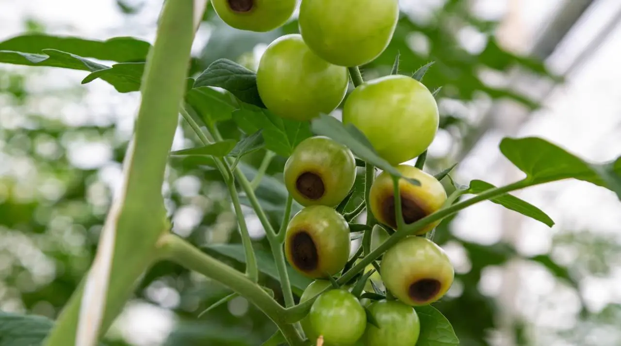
How far does the green stem at x=405, y=233 extend at its longest in centimetres? That's around 13.4 cm.
How far does the tomato stem at x=235, y=200 extend at its longest in centimetres? That's around 10.0 cm.
I need the width of the green tomato at x=394, y=116. (Unit: centimetres) 4.4 cm wide.
Do you think the green tomato at x=394, y=116 or the tomato stem at x=235, y=200 is closer to the camera? The green tomato is in front.
How wide does the hand have to open to take the sunken dark lesion at x=406, y=210 in centimetres? roughly 2.2 cm
